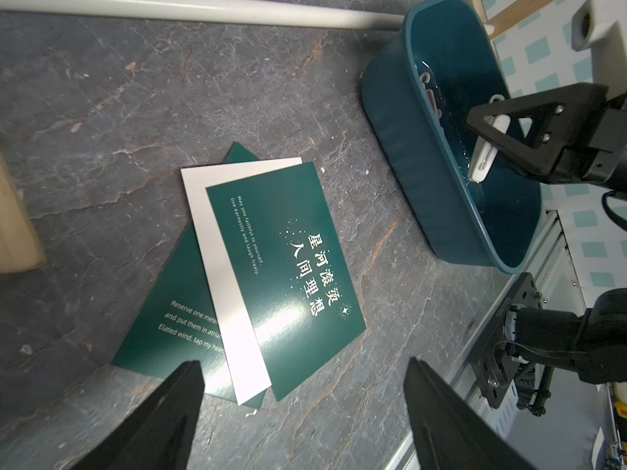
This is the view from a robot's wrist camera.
What distance separates the spot at pixel [98, 86] from the camera in centimeters?
13.9 cm.
Which has the larger distance to the camera, the spot at pixel [14, 241] or the spot at pixel [219, 402]?
The spot at pixel [219, 402].
Where along the depth axis is the spot at pixel [269, 376], counting from the camera in centimeters?
17.8 cm.
I'd like the distance from the camera to the spot at pixel [571, 91]. (Unit: centimeters)
21.7 cm.
